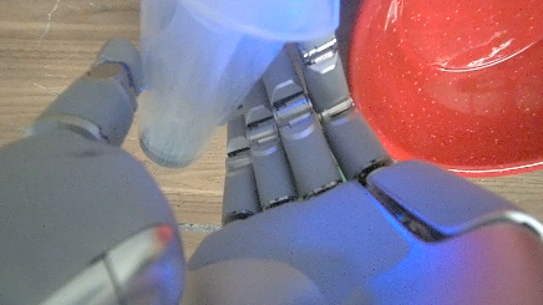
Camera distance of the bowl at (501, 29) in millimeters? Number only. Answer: 158
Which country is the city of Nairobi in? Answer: Kenya
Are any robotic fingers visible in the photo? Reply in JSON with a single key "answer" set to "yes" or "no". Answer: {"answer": "yes"}
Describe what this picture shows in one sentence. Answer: A grey robotic hand is next to a translucent, pale plastic container on a wood-look surface, with a shiny red speckled dish at the right.
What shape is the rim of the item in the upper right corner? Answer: Rounded, curved
